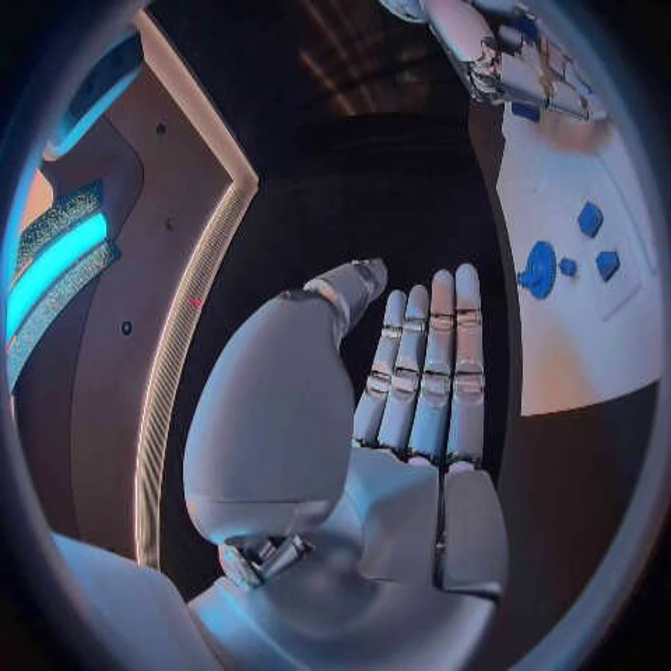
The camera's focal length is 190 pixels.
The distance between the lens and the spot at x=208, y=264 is 133.9 centimetres.
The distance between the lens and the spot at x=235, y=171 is 144.7 centimetres.
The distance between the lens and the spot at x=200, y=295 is 129.8 centimetres.
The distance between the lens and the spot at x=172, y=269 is 110.8 centimetres.
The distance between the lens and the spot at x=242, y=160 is 149.1 centimetres.
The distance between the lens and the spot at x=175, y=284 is 114.4 centimetres.
